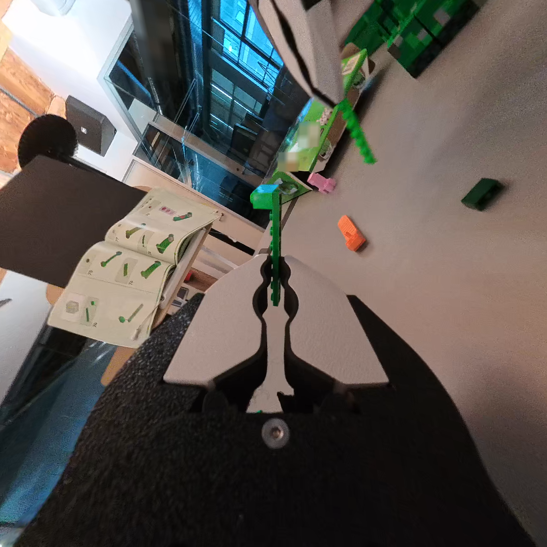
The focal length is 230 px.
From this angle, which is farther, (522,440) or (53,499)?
(522,440)

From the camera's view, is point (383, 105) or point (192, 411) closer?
point (192, 411)

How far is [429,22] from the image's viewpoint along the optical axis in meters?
0.240

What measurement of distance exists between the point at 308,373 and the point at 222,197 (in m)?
4.472

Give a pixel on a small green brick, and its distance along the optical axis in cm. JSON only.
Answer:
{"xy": [263, 197], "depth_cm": 10.8}

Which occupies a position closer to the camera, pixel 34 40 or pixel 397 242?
pixel 397 242

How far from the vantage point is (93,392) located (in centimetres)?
374.4

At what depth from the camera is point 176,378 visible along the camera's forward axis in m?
0.064

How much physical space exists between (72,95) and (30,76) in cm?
39.5

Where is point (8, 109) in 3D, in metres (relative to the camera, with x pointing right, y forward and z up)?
(-2.956, 2.562, 1.834)

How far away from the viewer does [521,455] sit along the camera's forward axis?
3.28 inches

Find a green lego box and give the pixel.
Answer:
(308, 145)

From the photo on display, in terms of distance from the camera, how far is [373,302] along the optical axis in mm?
181

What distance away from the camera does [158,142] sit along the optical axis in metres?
3.727

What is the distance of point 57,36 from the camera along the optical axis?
2030 millimetres

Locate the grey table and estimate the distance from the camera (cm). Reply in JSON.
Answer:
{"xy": [444, 281], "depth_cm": 13.8}

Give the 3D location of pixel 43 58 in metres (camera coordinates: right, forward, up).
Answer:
(-2.205, 2.202, 2.065)

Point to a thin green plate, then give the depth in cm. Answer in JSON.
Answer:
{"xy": [275, 236], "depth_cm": 11.7}

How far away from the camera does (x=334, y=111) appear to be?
0.387m

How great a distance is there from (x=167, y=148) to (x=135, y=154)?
64.7 centimetres

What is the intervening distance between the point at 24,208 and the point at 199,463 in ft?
2.381

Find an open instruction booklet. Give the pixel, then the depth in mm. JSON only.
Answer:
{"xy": [133, 266], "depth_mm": 466}
